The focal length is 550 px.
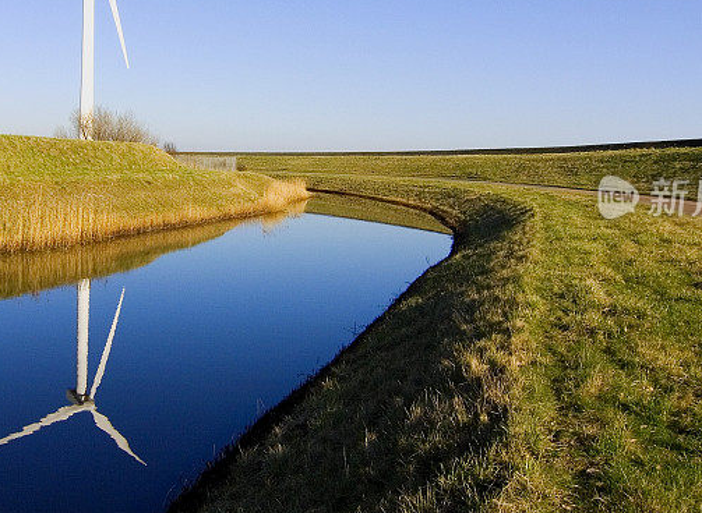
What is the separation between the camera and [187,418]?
1199 cm

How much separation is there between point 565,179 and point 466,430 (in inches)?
2132

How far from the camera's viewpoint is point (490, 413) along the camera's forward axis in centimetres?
705

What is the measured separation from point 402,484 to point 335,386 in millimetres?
4802

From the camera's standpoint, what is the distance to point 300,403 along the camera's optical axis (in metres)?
11.6

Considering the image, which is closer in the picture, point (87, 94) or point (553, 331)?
point (553, 331)

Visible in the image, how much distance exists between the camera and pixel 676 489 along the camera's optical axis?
5.53m

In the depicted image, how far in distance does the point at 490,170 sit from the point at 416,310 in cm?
5955

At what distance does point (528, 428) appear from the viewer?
6508 millimetres

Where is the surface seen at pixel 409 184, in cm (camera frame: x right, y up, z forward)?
(666, 830, 6215)

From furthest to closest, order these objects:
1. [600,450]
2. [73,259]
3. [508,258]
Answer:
[73,259]
[508,258]
[600,450]

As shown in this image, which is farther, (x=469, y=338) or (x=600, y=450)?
(x=469, y=338)

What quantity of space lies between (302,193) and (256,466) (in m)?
55.3

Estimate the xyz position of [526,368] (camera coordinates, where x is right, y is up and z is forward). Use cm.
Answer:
(253, -158, 818)

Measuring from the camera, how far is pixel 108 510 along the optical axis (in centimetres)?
902

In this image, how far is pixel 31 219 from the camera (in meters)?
29.0

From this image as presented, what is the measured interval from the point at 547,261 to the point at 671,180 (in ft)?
125

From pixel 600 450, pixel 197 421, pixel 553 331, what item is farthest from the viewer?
pixel 197 421

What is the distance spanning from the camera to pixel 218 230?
4049 centimetres

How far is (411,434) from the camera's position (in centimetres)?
726

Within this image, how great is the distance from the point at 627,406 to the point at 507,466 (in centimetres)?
231

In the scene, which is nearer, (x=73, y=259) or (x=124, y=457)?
(x=124, y=457)

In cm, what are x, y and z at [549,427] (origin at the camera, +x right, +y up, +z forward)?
(232, -197, 673)
